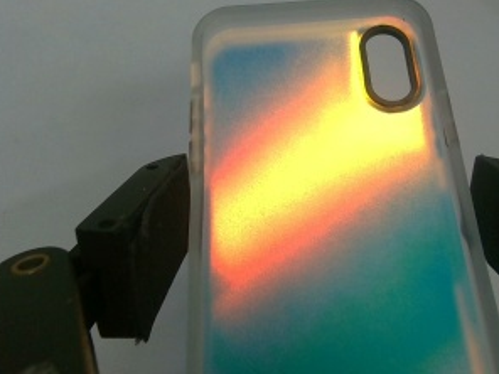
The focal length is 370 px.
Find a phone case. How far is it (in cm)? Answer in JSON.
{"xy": [312, 248], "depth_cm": 8.3}
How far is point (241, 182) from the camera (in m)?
0.089
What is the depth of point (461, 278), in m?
0.080
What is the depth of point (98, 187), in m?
0.152
